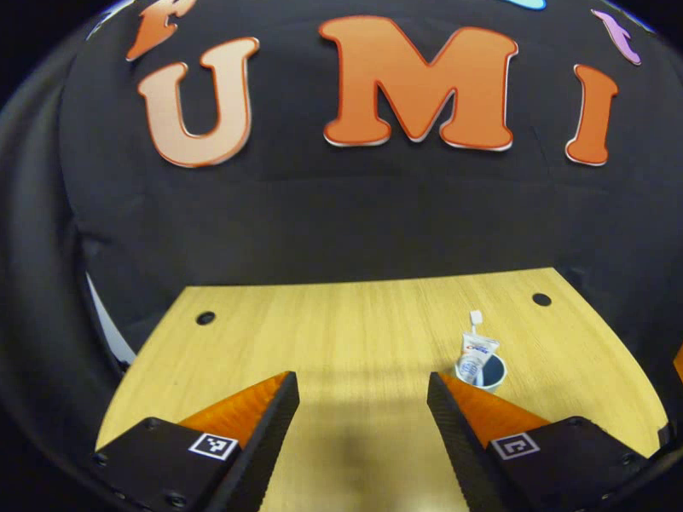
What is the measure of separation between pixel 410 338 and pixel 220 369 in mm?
299

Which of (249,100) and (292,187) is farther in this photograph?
(292,187)

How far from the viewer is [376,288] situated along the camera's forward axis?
513 mm

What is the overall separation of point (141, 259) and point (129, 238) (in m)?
0.06

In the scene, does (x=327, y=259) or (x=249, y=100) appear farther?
(x=327, y=259)

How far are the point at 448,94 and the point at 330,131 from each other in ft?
0.57

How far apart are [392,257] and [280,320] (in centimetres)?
23.2

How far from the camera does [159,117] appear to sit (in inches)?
12.08

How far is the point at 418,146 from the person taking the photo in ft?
1.16

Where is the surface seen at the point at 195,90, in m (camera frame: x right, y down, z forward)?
(-0.222, -0.277, 0.289)

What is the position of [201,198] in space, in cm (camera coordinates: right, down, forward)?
(-23.4, -11.0, 40.4)

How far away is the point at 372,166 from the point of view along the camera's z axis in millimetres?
377

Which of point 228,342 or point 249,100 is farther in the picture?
point 228,342

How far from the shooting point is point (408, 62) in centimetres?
26.9

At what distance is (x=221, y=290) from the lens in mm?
543

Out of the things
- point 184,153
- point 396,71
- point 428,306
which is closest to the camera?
point 396,71

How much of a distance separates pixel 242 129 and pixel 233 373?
40.1cm

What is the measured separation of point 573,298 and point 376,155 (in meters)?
0.50

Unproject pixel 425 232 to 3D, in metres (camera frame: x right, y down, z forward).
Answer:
(0.140, -0.046, 0.441)

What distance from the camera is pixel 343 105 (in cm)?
31.1

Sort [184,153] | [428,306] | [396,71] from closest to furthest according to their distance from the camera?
[396,71] < [184,153] < [428,306]

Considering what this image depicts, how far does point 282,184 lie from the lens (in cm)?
39.4

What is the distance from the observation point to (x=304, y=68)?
0.28 meters
